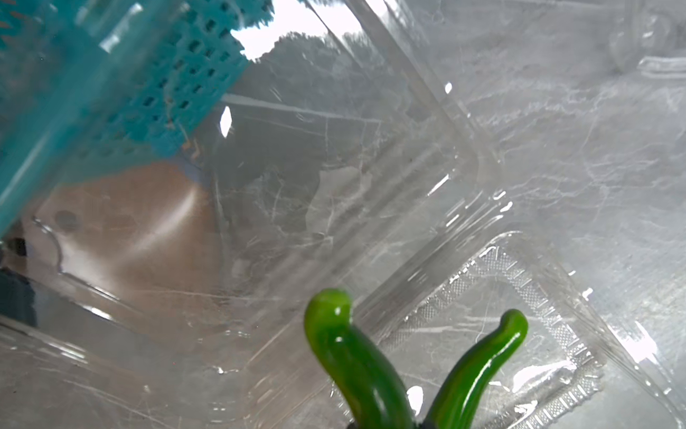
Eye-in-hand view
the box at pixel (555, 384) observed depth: 179 mm
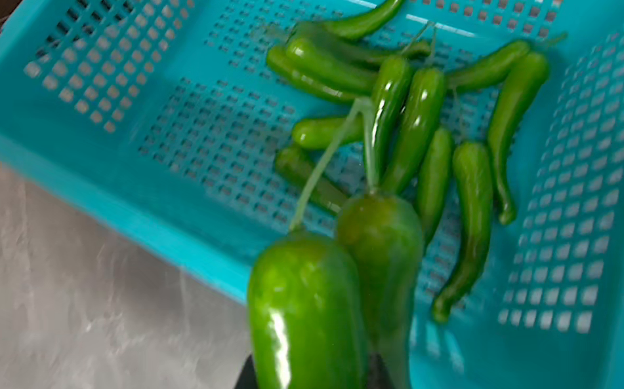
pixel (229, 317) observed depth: 299 mm
